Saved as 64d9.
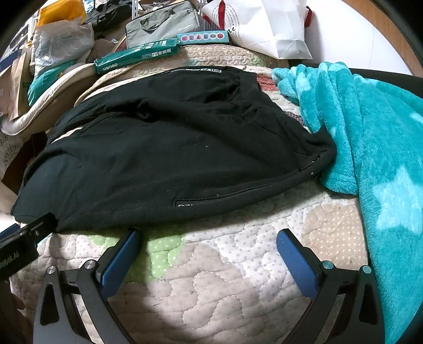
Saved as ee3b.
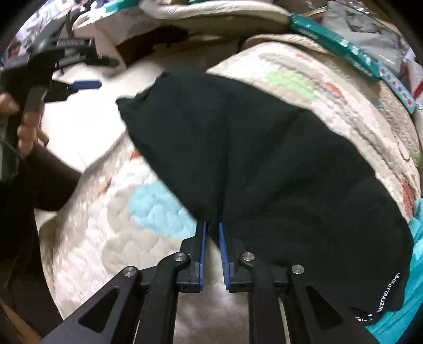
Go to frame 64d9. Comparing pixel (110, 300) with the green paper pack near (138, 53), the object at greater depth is the green paper pack near (138, 53).
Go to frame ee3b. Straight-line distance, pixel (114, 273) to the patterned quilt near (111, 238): 3.3 centimetres.
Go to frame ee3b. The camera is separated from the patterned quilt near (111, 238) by 12.4 centimetres.
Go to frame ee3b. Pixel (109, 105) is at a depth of 64.9 centimetres.
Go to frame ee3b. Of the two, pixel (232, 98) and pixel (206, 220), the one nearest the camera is pixel (206, 220).
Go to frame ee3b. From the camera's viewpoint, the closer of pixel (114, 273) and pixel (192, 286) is pixel (192, 286).
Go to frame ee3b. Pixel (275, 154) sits 14.0 centimetres from the camera.
